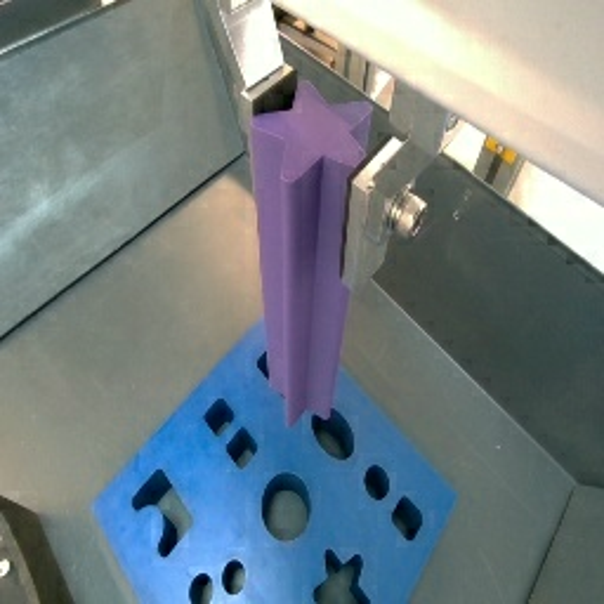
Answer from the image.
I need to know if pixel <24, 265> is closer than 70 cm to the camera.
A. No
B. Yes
B
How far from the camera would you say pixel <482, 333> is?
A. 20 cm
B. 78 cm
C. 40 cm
C
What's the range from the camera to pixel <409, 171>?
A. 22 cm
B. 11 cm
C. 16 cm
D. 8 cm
B
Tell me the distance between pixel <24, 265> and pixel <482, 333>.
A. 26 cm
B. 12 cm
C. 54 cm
C
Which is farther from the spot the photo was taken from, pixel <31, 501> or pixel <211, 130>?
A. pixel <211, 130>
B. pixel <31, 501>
A
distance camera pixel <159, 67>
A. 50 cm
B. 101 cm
A
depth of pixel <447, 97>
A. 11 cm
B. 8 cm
B
